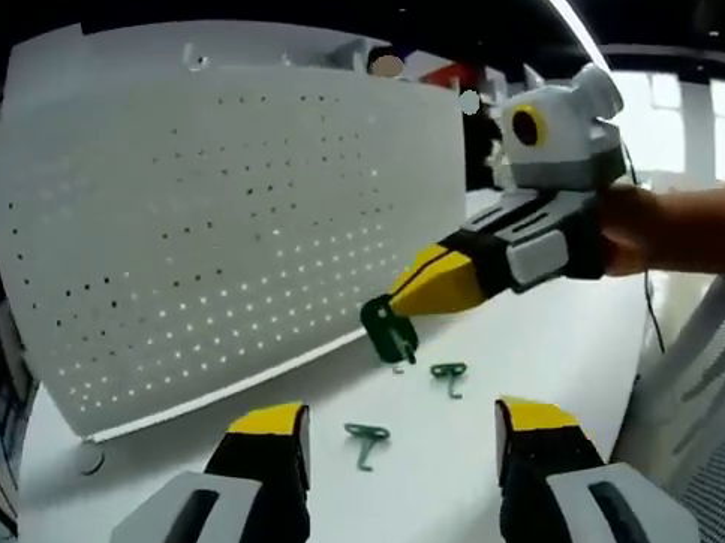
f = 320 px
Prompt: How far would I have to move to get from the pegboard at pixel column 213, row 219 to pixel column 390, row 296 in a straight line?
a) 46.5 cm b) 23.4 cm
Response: b

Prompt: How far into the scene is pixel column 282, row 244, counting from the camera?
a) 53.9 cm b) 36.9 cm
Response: b

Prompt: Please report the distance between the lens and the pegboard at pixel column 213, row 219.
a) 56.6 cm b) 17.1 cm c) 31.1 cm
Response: c

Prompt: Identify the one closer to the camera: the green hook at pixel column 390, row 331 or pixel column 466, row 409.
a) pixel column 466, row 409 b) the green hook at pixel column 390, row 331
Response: b

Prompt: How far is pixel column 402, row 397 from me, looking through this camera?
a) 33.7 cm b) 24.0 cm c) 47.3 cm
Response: a

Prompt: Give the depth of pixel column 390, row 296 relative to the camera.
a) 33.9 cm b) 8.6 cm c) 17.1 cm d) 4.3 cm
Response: c

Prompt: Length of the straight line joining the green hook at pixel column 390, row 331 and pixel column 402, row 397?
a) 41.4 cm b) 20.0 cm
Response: b

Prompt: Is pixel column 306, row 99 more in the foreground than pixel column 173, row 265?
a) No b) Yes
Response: a

